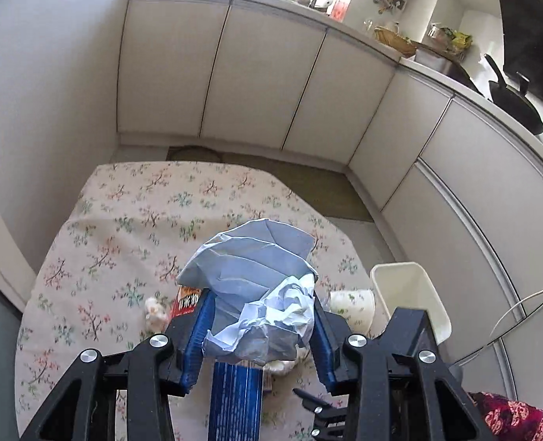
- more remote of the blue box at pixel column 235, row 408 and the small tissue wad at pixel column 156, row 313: the small tissue wad
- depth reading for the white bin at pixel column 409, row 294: 57.2 cm
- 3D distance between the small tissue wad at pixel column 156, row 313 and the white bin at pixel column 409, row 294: 62.0 cm
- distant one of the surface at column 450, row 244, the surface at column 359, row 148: the surface at column 359, row 148
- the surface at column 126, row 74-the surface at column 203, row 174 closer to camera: the surface at column 203, row 174
